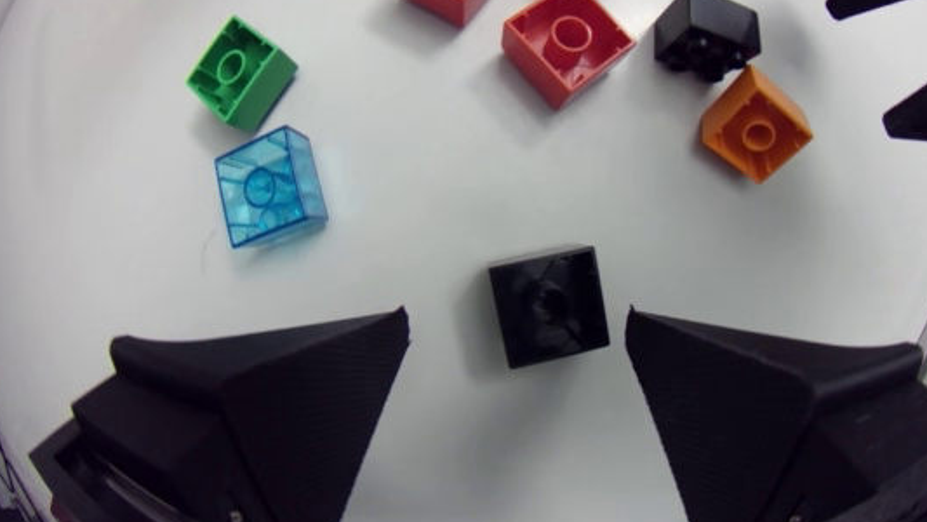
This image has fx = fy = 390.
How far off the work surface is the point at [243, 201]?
2.1 cm.

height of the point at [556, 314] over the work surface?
2.1 cm.

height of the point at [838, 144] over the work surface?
0.0 cm.

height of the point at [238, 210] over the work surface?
2.1 cm.

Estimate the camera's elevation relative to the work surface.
13.4 cm.

